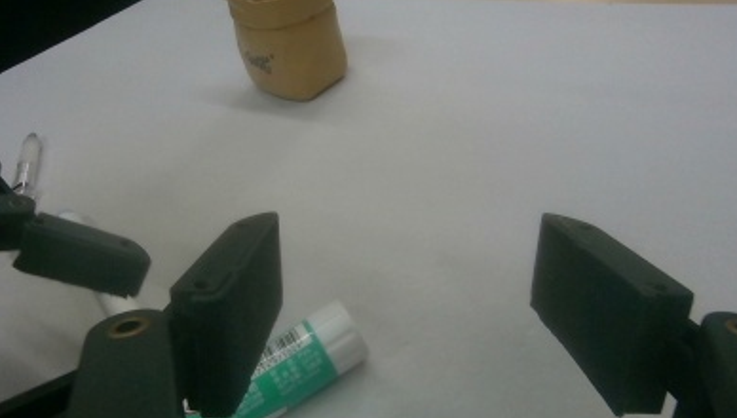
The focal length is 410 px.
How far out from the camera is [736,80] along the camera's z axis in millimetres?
254

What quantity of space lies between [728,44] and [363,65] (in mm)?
260

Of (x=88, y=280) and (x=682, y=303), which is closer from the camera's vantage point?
(x=682, y=303)

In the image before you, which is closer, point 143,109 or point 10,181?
point 10,181

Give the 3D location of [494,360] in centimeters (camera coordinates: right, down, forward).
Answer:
(4.9, 5.9, 15.9)

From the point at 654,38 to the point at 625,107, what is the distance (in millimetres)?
97

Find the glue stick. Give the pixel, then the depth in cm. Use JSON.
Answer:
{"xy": [295, 361], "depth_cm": 14.6}

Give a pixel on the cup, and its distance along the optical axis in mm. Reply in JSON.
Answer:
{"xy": [285, 40], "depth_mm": 284}

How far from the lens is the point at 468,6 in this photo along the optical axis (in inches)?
15.79

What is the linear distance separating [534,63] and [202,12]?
41.5cm

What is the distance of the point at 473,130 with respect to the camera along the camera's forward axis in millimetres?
262

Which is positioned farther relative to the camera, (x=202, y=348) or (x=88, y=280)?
(x=88, y=280)

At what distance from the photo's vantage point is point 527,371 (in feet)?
0.507

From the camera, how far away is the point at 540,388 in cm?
15.0

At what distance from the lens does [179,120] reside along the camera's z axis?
0.332 meters

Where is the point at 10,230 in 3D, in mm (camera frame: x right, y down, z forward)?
(-119, 7, 137)

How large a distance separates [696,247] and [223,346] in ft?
0.659

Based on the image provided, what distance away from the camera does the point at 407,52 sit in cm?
35.3

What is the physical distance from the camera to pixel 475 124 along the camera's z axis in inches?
10.46
